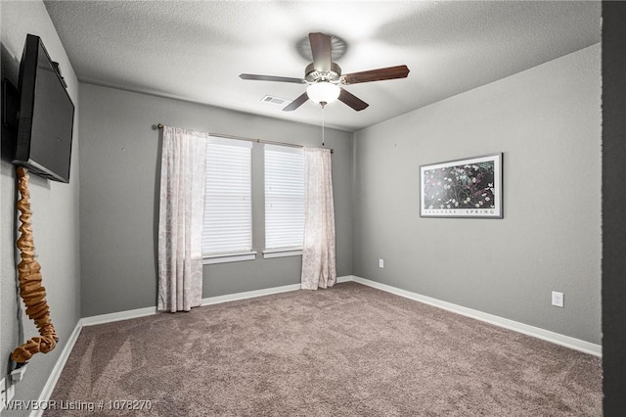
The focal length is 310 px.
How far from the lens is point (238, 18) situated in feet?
7.16

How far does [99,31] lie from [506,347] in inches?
163

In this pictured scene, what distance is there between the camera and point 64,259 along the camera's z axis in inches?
99.4

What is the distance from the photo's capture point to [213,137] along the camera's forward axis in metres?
4.00

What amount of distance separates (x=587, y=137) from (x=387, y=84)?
181 cm

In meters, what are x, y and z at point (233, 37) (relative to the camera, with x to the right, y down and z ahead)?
(-0.62, -1.34, 2.43)

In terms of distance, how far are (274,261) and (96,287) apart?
6.90 feet

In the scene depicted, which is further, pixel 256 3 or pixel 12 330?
pixel 256 3

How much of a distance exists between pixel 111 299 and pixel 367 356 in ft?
9.06

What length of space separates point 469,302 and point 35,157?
12.8ft

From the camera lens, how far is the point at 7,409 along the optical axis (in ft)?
4.67

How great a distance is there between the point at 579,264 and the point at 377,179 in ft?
8.63

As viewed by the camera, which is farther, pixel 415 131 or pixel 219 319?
pixel 415 131

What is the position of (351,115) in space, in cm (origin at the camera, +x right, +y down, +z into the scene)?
(55, -131, 438)

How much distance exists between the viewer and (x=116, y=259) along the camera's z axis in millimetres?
3400

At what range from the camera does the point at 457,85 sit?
333cm

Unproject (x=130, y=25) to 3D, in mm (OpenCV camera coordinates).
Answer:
(-1345, -1345, 2287)

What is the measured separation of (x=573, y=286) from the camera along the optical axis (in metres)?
2.66

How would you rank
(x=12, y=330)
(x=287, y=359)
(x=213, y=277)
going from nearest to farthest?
(x=12, y=330) → (x=287, y=359) → (x=213, y=277)

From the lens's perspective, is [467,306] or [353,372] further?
[467,306]

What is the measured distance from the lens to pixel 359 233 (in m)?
5.08

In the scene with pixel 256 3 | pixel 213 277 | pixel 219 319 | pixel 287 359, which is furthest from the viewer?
pixel 213 277

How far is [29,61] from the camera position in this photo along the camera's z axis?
4.66 ft
